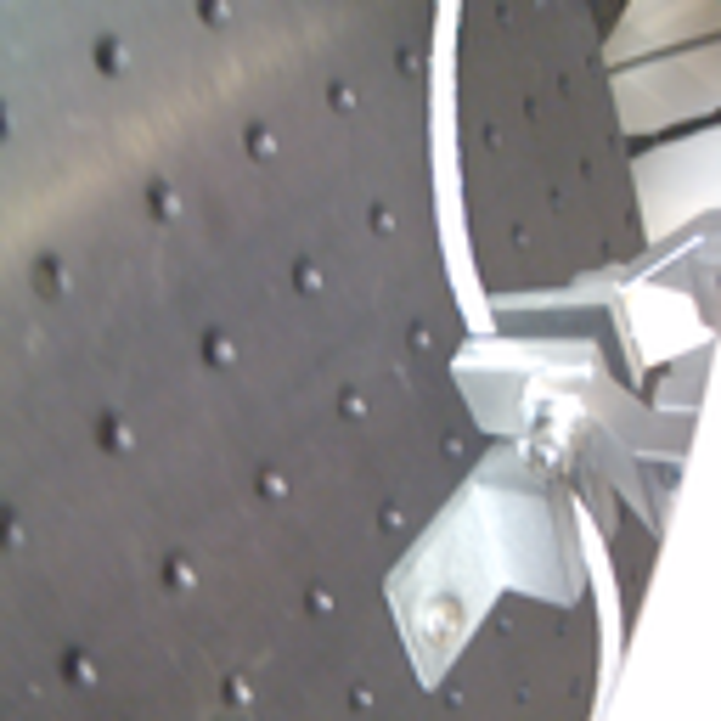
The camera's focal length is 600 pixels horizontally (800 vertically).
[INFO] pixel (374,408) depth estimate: 14.2 cm.
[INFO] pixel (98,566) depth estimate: 10.3 cm.
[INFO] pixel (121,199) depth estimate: 10.6 cm.
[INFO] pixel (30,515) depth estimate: 9.6 cm.
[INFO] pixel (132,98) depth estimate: 10.6 cm.
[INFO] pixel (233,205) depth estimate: 12.0 cm.
